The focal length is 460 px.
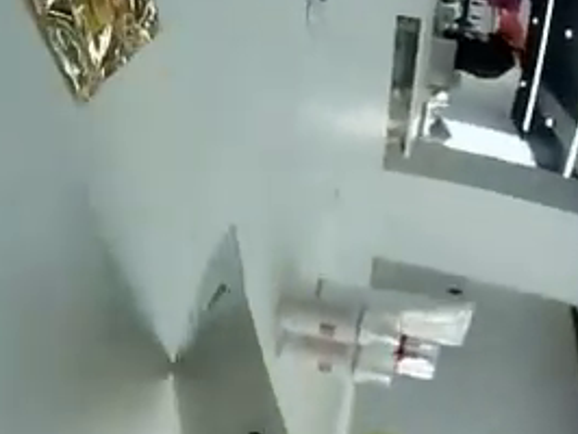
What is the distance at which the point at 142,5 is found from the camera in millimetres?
181

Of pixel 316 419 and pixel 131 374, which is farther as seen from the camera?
pixel 316 419

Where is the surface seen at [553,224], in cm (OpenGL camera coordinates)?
(163.5, 4.9, -256.4)

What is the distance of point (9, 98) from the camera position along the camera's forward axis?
4.97 inches

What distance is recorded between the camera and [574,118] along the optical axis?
4.684 metres

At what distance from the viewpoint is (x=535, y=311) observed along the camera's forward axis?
11.536 feet

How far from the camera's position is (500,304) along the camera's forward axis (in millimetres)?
3556

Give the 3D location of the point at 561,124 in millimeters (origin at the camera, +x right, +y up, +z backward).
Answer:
(3274, 1381, -4954)

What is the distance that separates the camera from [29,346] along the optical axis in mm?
143

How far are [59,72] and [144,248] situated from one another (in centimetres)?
9.9

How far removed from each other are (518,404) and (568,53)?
4.558 metres

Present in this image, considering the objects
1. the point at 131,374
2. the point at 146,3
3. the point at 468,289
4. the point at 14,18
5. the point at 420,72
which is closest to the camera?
the point at 14,18

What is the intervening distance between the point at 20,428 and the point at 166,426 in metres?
0.127

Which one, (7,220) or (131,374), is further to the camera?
(131,374)

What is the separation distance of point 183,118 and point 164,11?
0.196 feet

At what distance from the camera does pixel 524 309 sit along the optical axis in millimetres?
3529

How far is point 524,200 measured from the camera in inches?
101.87

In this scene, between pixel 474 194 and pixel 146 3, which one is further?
pixel 474 194

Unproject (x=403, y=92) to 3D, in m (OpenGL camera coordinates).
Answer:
(0.811, 0.966, -3.277)

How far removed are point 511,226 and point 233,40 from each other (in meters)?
2.801

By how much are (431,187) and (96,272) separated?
108.72 inches

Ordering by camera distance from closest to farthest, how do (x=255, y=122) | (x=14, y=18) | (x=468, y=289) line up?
1. (x=14, y=18)
2. (x=255, y=122)
3. (x=468, y=289)

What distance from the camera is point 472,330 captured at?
332.2cm
